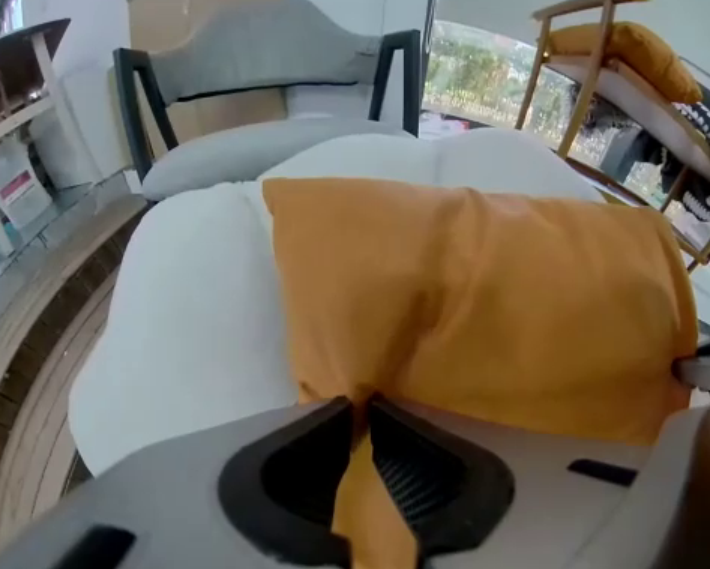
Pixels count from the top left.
(1) Does point (206, 174) fall at a range of less than 40 cm from the camera?
Solution: yes
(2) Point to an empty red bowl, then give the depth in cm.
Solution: not visible
(3) Any white seat in view?
Solution: yes
(4) How far away from the viewer does point (514, 99) sit?
Solution: around 58.4 cm
